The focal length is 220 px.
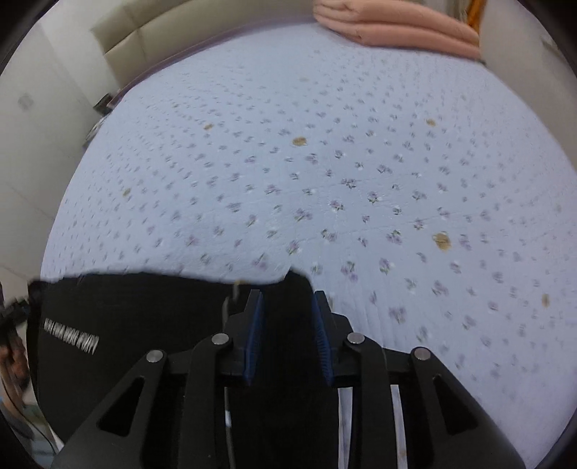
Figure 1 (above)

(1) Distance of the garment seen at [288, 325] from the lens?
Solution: 17.7 cm
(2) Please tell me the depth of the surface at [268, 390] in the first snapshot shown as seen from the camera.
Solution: 14.9 cm
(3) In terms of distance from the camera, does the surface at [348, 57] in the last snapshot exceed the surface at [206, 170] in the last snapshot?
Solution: Yes
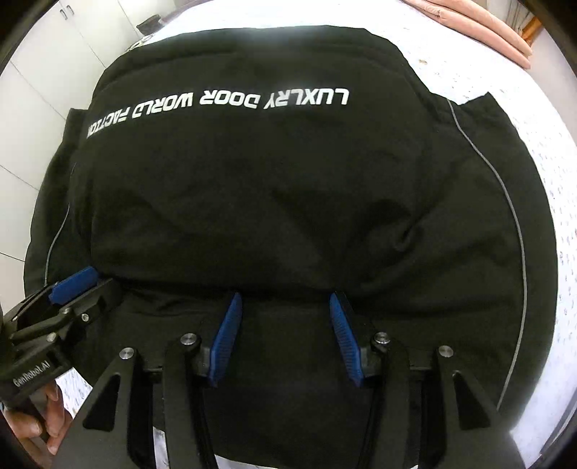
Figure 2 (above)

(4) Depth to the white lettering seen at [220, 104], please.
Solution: 11.5 cm
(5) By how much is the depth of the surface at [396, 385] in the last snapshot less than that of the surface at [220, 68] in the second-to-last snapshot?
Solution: 48.4 cm
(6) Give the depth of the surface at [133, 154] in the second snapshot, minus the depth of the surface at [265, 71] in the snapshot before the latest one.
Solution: -33.1 cm
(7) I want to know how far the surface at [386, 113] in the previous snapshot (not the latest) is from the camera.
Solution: 29.2 cm
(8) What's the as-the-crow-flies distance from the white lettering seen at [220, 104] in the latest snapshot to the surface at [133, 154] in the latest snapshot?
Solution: 6.6 cm
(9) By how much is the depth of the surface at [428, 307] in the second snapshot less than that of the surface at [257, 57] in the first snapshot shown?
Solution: 41.1 cm
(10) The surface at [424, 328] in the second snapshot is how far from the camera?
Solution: 10.5 cm
